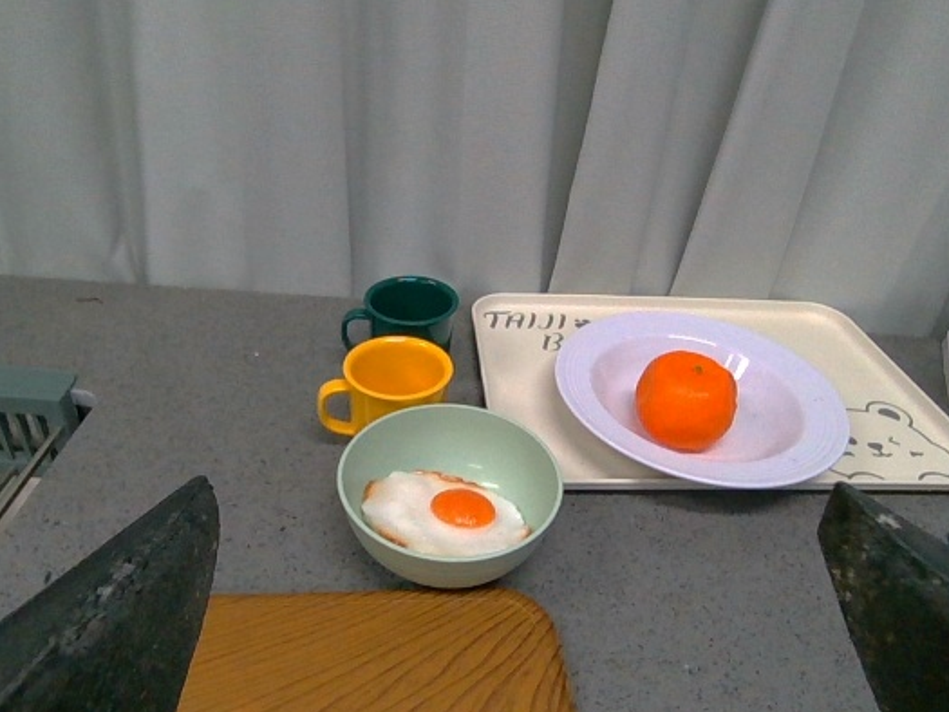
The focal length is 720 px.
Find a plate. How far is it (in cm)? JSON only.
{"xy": [787, 438], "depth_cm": 55.7}
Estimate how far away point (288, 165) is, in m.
0.65
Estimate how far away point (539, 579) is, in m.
0.44
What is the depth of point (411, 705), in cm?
35.0
